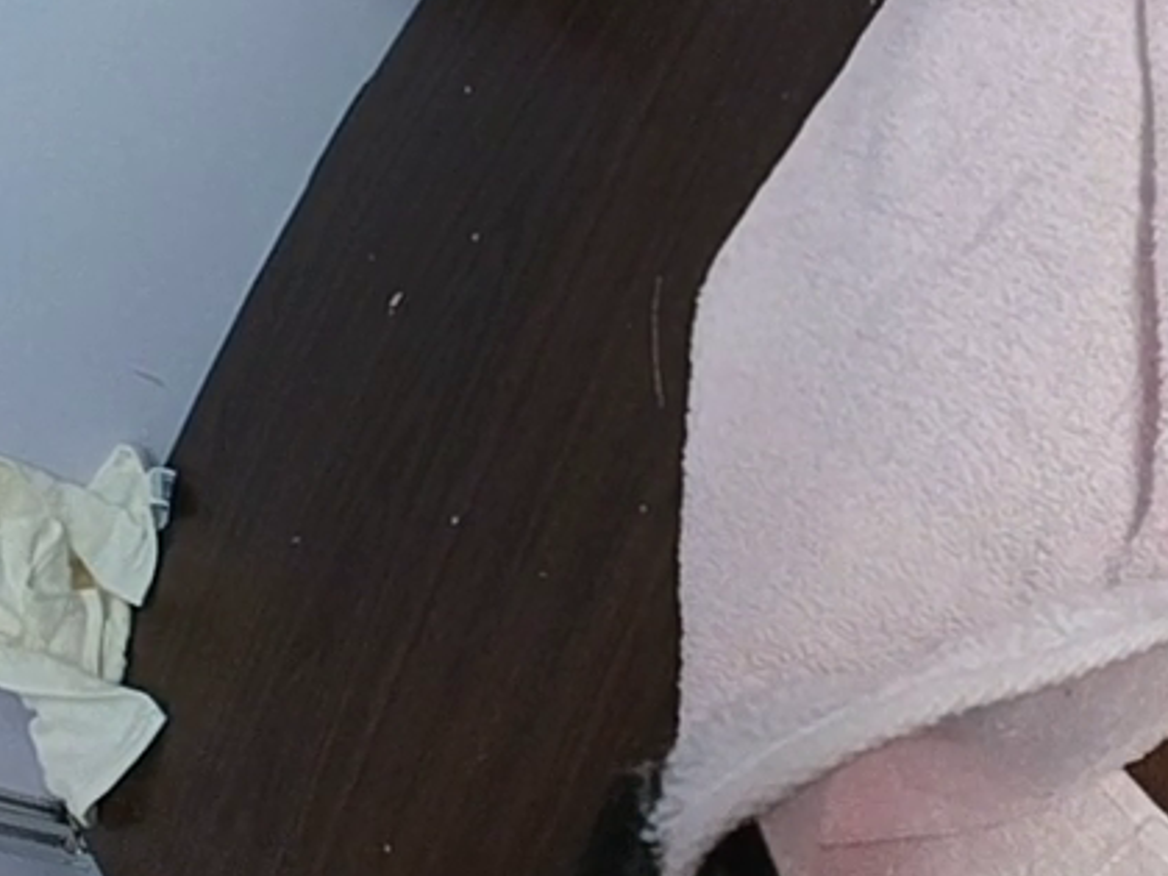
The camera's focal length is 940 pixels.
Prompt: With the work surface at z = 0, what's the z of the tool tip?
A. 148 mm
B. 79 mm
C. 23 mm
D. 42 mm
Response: A

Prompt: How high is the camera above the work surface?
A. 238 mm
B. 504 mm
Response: A

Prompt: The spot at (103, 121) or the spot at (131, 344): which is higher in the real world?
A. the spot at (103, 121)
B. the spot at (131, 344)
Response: A

